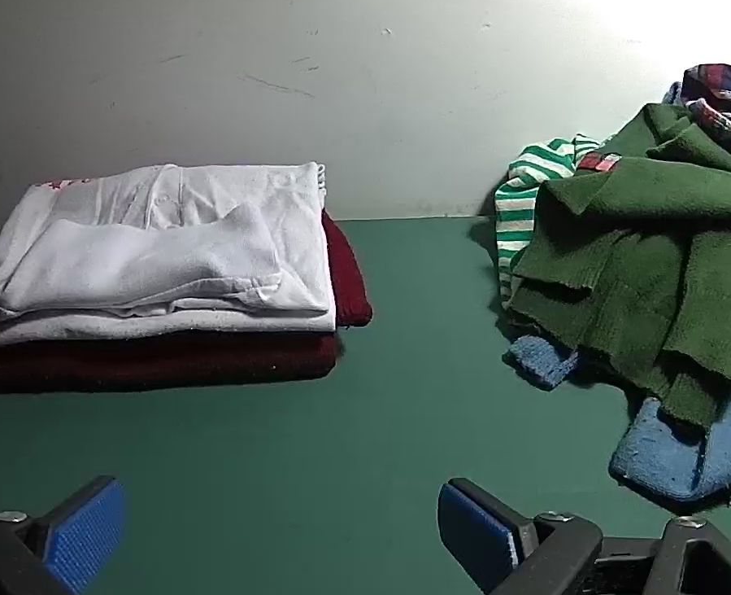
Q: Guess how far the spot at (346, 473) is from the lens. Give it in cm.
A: 33.6
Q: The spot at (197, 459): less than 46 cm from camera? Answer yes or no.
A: yes
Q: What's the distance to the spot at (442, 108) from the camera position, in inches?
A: 20.7
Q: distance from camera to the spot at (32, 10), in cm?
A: 43.1
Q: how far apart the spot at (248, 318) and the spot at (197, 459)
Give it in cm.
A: 9.1
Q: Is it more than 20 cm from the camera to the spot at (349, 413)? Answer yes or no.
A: yes
